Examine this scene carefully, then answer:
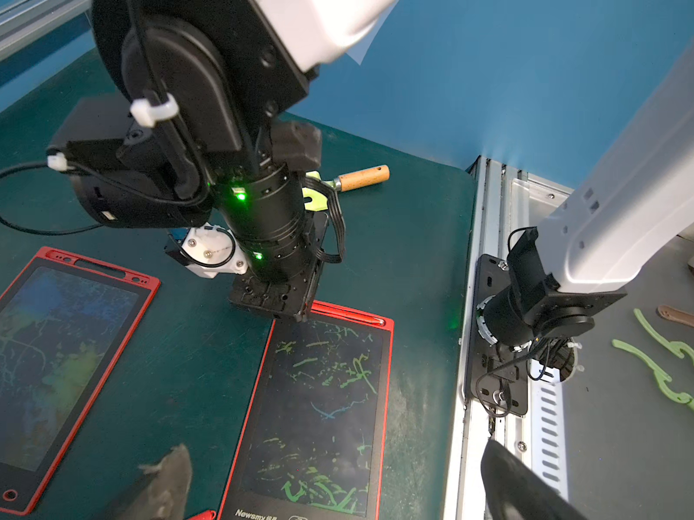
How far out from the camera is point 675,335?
42.6 cm

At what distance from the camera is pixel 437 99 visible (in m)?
0.497

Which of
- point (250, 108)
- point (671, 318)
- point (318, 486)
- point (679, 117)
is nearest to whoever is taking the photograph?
point (250, 108)

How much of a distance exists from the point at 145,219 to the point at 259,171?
80 millimetres

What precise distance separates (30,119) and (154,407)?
1.472ft

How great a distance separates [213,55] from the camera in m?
0.119

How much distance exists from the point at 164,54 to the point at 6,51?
0.491 m

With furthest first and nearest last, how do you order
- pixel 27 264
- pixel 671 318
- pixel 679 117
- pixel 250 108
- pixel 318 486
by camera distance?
pixel 671 318 > pixel 27 264 > pixel 318 486 > pixel 679 117 > pixel 250 108

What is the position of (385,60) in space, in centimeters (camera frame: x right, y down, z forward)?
(5.7, -28.3, 47.5)

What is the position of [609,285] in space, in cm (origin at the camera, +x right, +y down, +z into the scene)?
(21.6, 2.1, 24.9)

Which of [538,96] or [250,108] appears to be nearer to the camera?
[250,108]

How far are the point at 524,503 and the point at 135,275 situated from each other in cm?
39.1

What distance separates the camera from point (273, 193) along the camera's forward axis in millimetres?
177

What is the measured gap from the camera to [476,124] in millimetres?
513

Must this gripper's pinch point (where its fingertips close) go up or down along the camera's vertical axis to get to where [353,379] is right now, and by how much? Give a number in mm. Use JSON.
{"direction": "down", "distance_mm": 67}

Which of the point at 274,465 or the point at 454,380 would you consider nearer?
the point at 274,465

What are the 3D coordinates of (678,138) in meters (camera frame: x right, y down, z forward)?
(0.188, -0.064, 0.181)

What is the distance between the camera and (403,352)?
34.3 cm

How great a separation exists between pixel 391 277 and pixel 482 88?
0.317 m

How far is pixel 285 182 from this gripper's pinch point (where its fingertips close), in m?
0.138

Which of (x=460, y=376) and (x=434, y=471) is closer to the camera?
(x=434, y=471)

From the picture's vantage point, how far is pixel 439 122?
0.521 metres

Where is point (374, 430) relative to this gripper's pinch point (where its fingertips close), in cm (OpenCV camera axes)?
(3.2, 10.9, 20.3)

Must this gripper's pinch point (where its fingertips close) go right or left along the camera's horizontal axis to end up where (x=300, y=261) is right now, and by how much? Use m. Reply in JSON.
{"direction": "left", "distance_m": 0.034}

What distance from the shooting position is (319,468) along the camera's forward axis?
267mm

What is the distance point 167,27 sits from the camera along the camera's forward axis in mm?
117

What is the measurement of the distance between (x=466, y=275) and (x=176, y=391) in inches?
14.91
